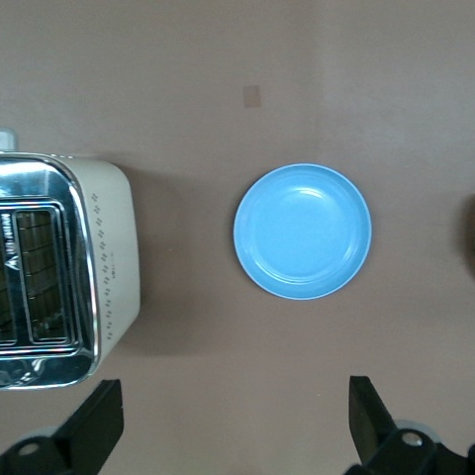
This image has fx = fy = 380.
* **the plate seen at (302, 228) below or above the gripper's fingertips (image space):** above
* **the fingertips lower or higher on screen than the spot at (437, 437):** higher
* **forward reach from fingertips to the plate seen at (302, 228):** 40.6 centimetres
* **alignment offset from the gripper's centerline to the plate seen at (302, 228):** 6.8 centimetres right and 4.7 centimetres up
